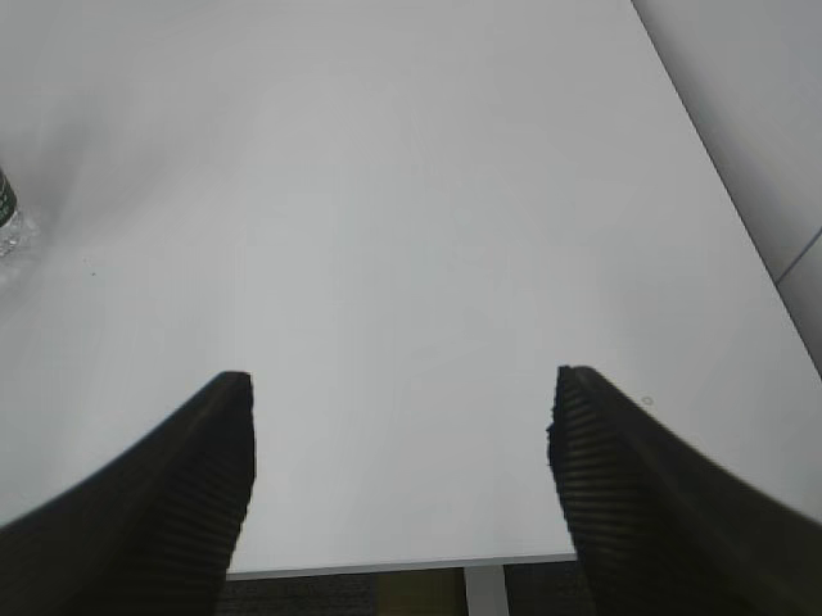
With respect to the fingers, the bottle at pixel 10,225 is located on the left.
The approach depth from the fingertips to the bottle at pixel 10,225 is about 31.6 centimeters.
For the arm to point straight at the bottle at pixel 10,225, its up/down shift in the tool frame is 6.8 centimeters down.
